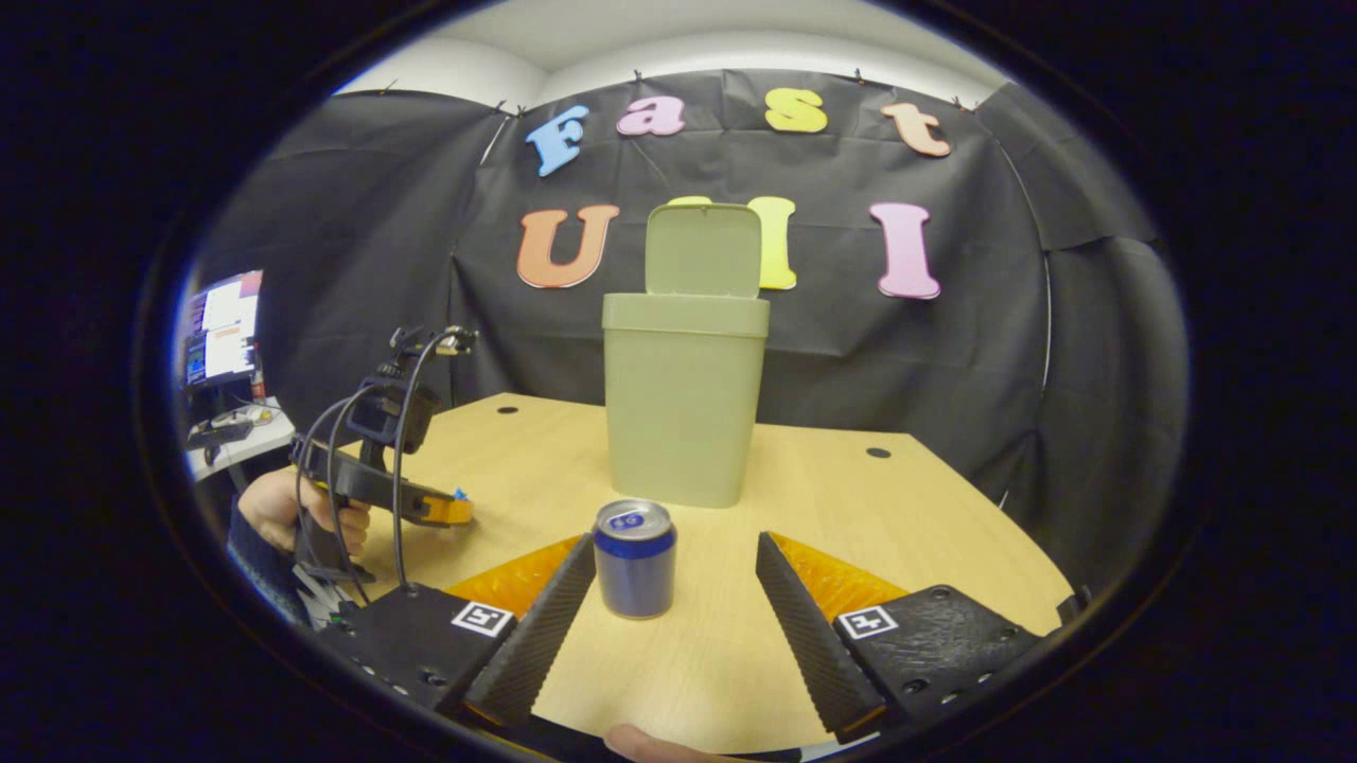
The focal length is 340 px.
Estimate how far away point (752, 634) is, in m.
0.206
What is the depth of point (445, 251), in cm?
79.3
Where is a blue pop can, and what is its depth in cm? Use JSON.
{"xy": [634, 559], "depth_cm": 20.4}
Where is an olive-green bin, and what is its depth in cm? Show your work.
Location: (684, 413)
Opposite edges: (604, 342), (764, 359)
Apparent span = √((764 − 604)² + (359 − 342)²) = 161 px
Physical span ≈ 18.6 cm
Distance from the camera = focal length × physical span / apparent span = 340 × 18.6 / 161 = 39.3 cm
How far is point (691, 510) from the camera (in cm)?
41.9
